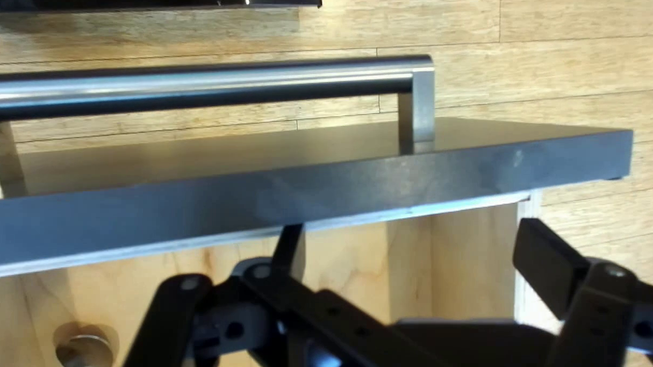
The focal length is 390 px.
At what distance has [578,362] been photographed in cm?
7.1

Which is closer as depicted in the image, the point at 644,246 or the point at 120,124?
the point at 120,124

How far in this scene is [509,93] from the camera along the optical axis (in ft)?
3.032

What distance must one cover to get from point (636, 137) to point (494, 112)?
43.6cm

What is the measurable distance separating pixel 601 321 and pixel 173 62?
0.804 metres

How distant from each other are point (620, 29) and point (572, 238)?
53.5cm

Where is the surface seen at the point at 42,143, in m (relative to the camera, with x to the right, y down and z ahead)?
(-0.519, -0.073, 0.733)

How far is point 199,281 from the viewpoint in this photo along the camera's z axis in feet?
0.352

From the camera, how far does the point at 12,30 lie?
69.1 cm

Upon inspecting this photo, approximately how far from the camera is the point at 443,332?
0.092 meters

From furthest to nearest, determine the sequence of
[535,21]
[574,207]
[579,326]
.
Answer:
[574,207]
[535,21]
[579,326]

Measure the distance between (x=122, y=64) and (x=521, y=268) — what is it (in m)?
0.786

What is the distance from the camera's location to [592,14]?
927mm

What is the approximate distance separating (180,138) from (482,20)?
69.8 cm

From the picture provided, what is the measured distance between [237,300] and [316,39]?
0.770 m

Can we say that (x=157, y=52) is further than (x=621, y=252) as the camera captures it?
No

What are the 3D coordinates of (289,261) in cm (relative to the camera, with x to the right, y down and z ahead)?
(-1.2, 2.4, 12.3)

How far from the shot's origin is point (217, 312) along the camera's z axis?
109 millimetres

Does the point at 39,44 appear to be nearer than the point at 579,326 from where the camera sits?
No

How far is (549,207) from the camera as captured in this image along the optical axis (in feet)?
3.333

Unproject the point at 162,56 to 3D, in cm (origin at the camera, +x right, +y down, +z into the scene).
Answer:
(-30.9, -23.9, 75.4)

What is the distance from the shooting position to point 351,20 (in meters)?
0.816

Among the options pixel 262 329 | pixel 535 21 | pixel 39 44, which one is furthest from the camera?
pixel 535 21
